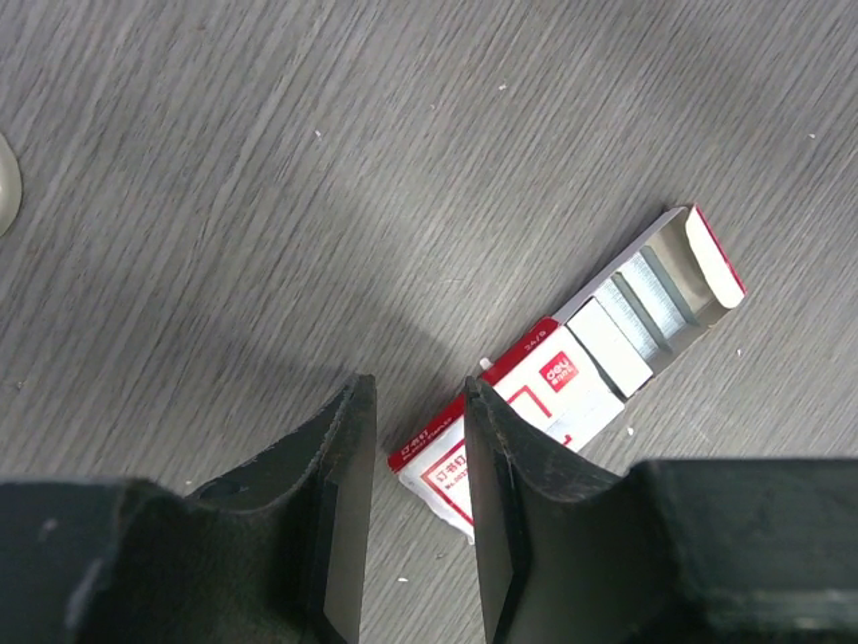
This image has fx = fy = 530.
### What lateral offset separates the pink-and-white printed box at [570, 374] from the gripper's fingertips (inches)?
Looks like 1.8 inches to the right.

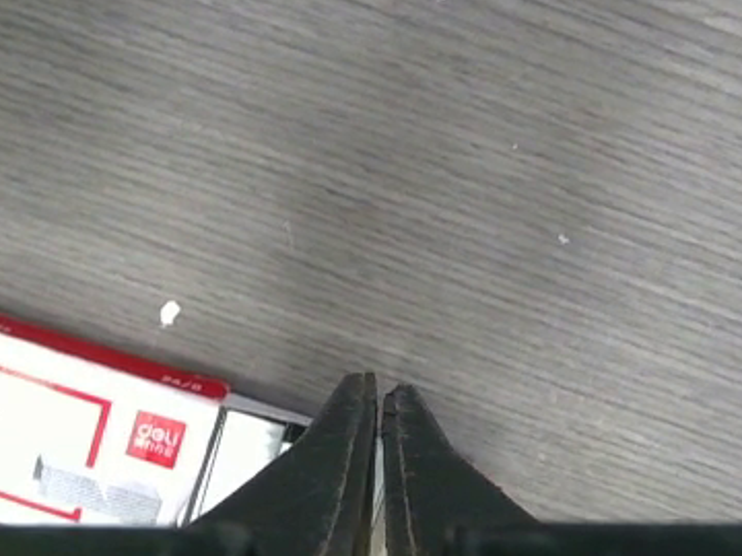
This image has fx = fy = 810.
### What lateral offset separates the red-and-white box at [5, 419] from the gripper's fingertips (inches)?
Looks like 2.9 inches to the left.

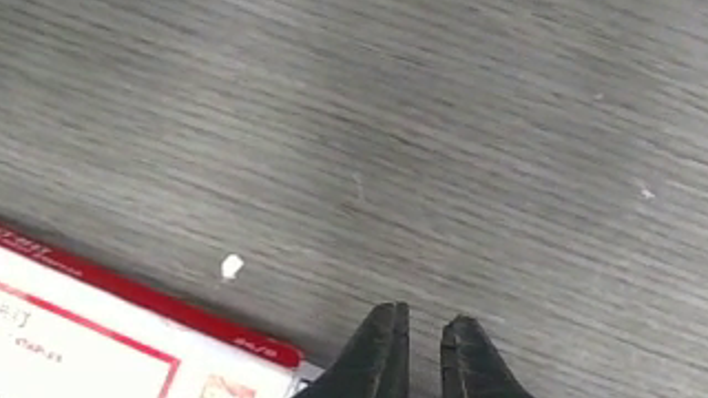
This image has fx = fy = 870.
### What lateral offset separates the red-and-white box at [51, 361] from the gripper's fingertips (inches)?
Looks like 2.7 inches to the left.

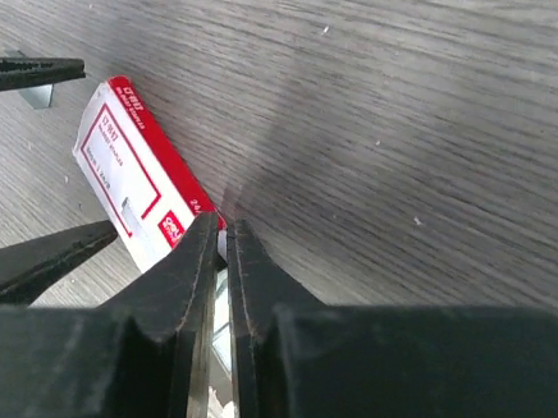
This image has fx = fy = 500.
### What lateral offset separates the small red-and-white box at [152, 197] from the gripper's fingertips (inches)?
Looks like 0.9 inches to the left.

